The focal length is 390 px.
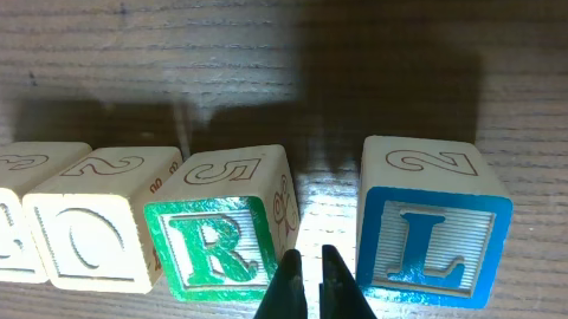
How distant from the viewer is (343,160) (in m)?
0.11

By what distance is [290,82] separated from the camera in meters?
0.10

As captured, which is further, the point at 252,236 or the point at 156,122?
the point at 156,122

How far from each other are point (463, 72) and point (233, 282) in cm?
7.8

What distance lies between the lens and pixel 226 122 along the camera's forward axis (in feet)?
0.37

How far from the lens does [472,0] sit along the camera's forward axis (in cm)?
8.8

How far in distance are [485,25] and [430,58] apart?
0.01m

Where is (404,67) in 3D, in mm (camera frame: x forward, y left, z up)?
(97, -31, 24)

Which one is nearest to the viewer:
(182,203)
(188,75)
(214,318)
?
(182,203)

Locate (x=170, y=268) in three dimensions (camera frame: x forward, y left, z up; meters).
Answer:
(0.097, 0.028, -0.027)

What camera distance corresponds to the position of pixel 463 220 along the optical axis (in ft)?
0.26

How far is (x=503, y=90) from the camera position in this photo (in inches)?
3.74

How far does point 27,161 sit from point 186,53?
55mm

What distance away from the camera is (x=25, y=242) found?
0.340 feet

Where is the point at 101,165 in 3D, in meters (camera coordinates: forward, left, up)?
(0.107, 0.050, -0.002)

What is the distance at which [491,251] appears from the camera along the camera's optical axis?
0.265 feet

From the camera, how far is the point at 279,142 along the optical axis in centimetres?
11.2

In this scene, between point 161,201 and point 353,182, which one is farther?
point 353,182

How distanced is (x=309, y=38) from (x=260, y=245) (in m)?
0.05

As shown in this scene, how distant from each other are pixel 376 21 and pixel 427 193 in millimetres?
45

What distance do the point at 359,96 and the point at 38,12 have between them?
9.3cm

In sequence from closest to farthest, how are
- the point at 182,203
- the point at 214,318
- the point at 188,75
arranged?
the point at 182,203
the point at 188,75
the point at 214,318
